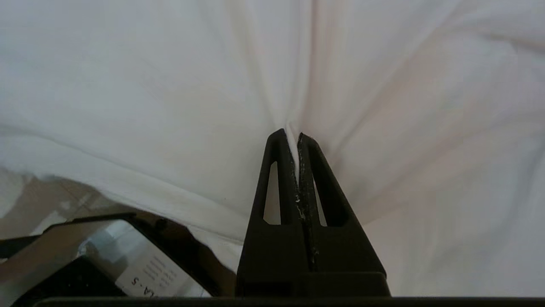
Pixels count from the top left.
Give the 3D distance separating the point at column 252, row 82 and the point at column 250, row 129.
2.6 centimetres

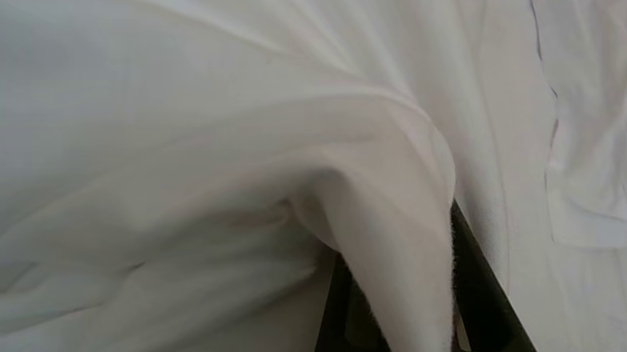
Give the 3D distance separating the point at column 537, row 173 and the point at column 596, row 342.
14.8 centimetres

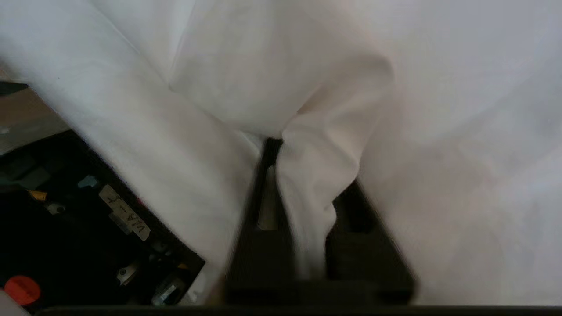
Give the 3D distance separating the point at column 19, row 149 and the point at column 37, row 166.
3.2 centimetres

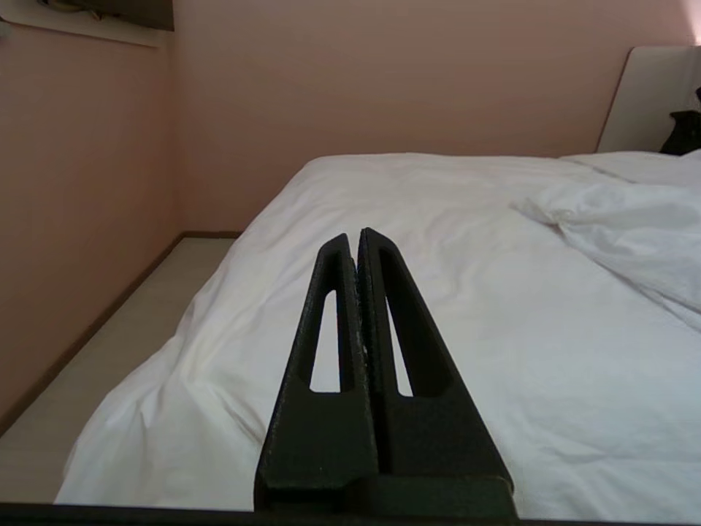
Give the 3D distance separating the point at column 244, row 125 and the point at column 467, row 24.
129.6 centimetres

